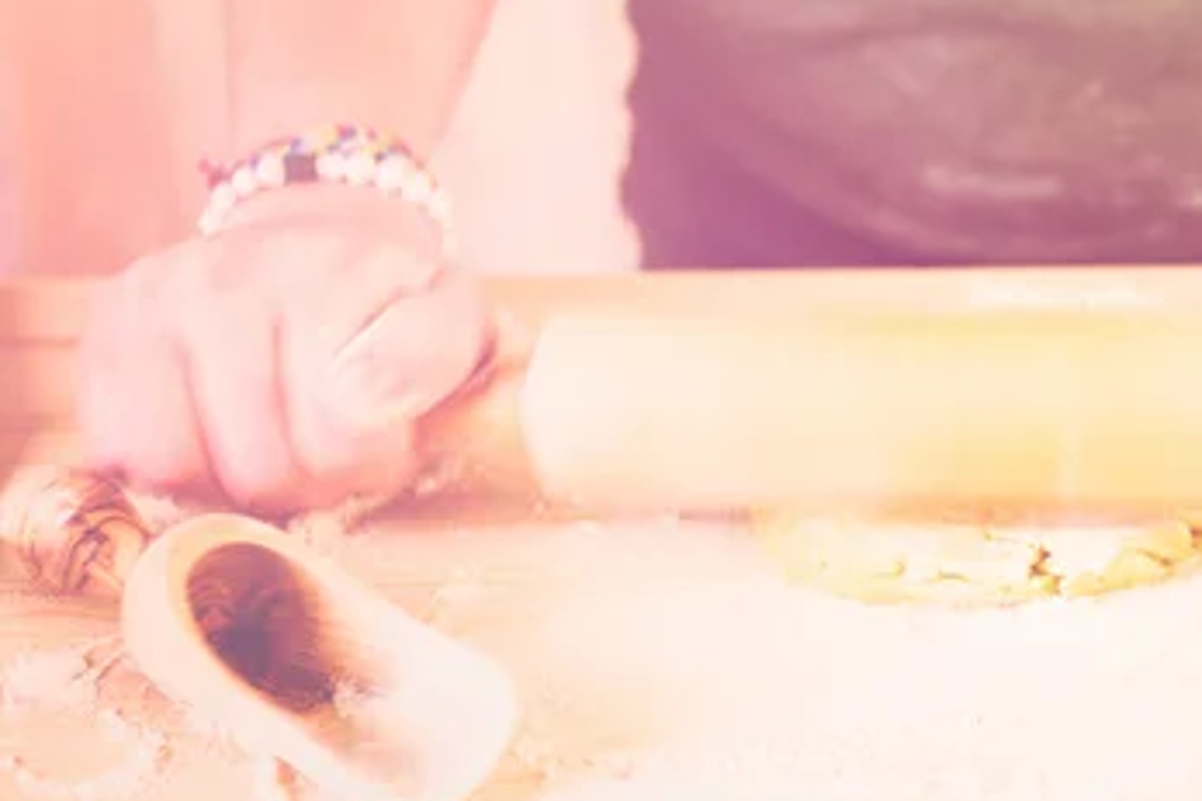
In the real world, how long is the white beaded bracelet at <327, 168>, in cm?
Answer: 6.3 cm.
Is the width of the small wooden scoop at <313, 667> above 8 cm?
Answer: No
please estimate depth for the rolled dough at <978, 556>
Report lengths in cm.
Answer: The camera is 84.4 cm from the rolled dough at <978, 556>.
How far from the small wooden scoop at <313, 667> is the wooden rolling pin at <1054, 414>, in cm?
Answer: My estimate is 20.2 cm.
